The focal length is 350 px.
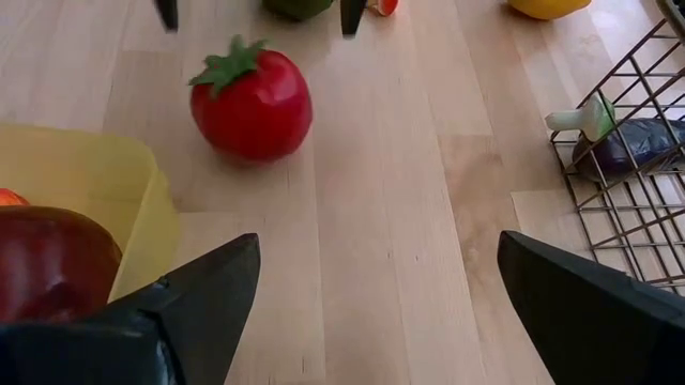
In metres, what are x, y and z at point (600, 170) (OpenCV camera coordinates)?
(0.181, -0.016, 0.242)

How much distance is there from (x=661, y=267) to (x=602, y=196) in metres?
0.06

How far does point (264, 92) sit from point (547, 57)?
274 millimetres

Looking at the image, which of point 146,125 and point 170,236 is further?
point 146,125

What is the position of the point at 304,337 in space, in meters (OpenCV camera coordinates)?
(-0.022, 0.086, 0.209)

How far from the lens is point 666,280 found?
9.66 inches

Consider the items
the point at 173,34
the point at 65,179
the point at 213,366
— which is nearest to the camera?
the point at 213,366

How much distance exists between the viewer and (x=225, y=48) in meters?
0.28

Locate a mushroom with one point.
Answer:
[583,113]

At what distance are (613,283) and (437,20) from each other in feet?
1.00

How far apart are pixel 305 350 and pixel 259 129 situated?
0.13m

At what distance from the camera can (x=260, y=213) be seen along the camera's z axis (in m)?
0.23

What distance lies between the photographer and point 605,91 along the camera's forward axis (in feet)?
1.03

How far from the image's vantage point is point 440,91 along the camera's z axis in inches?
11.28

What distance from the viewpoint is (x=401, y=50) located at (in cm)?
29.9

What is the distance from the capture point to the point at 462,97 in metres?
0.29

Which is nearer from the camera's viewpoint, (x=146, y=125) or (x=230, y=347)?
(x=230, y=347)

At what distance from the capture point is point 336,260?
22.8 centimetres
